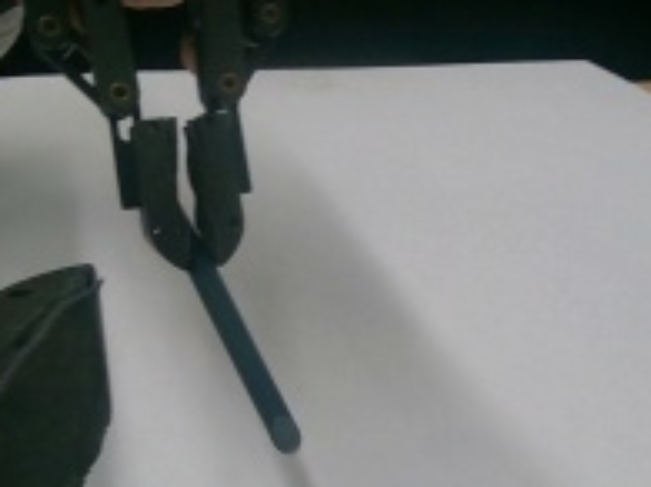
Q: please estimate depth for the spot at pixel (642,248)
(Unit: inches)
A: 13.9 in.
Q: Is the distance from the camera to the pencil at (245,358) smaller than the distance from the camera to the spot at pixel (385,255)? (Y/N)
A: Y.
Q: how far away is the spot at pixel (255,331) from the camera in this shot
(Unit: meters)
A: 0.275 m.
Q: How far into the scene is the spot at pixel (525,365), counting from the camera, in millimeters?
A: 267 mm.
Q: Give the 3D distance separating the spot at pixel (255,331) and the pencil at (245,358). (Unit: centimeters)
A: 12.0 cm.
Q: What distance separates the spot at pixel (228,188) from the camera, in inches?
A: 7.7 in.
